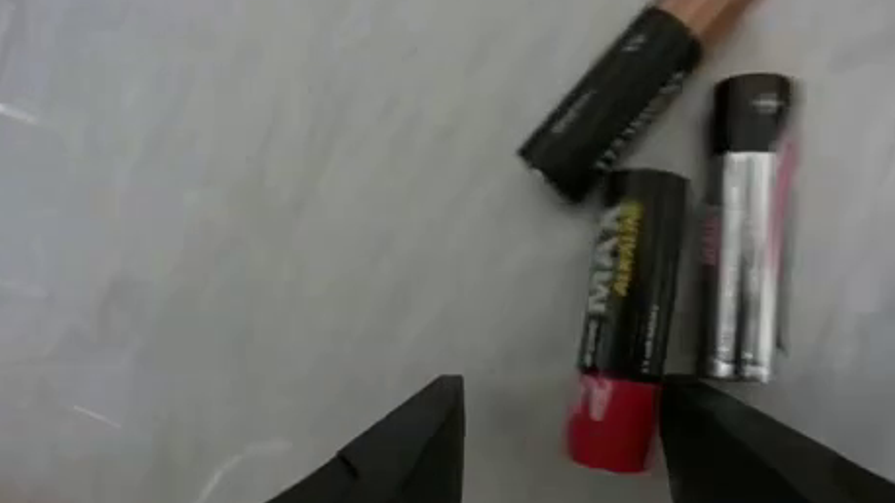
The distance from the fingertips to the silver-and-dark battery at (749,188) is 1.9 in.
